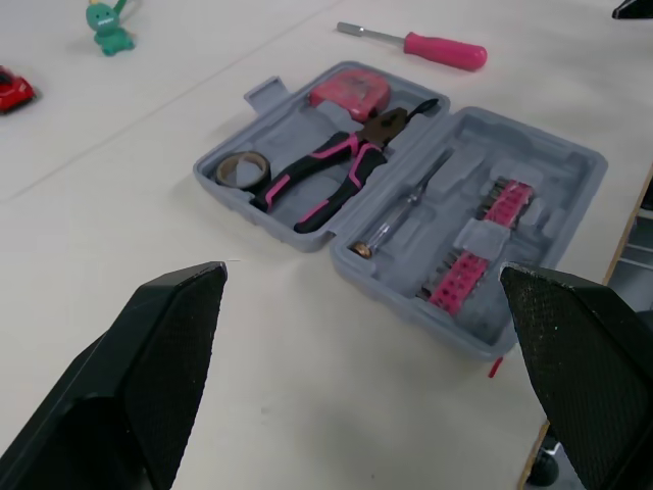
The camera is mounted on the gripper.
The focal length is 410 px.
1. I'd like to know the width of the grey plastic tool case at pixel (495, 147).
263 mm.
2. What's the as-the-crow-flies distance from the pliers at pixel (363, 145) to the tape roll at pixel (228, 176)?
108 mm.
